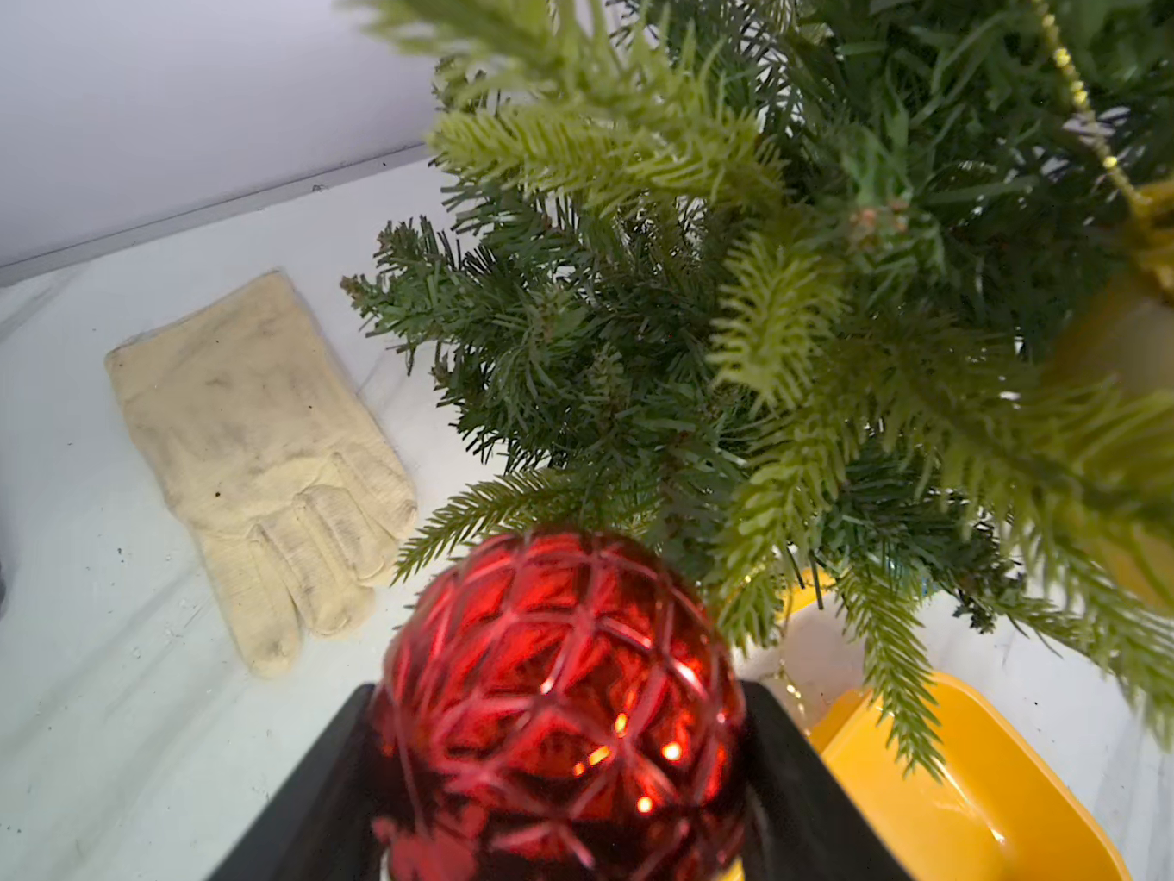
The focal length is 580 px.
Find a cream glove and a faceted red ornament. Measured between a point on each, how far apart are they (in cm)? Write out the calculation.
Cream glove: at (254, 433), depth ≈ 40.1 cm
Faceted red ornament: at (558, 706), depth ≈ 6.8 cm
Offset in the image plane ≈ 21.4 cm
Depth offset = 40.1 - 6.8 = 33.3 cm
Straight-line distance = sqrt(offset in the image plane^2 + depth offset^2) = sqrt(21.4^2 + 33.3^2) = 39.6 cm
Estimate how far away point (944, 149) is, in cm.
9.6
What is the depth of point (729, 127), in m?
0.093
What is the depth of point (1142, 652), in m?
0.100
